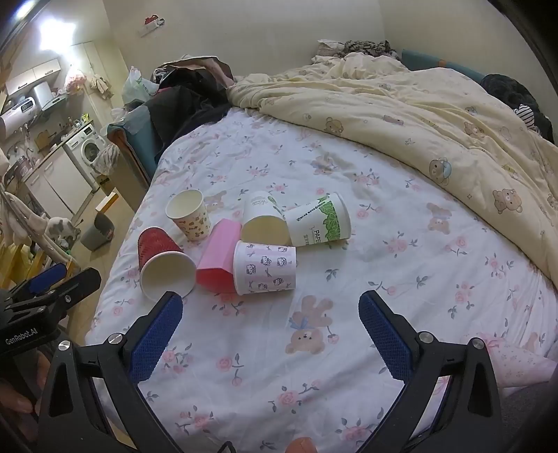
(1) Would it be wrong to say the grey bin near (101, 233) is in the left half of the picture?
Solution: no
(2) Facing the lens head-on, would the grey bin near (101, 233) be off to your right or left?
Solution: right
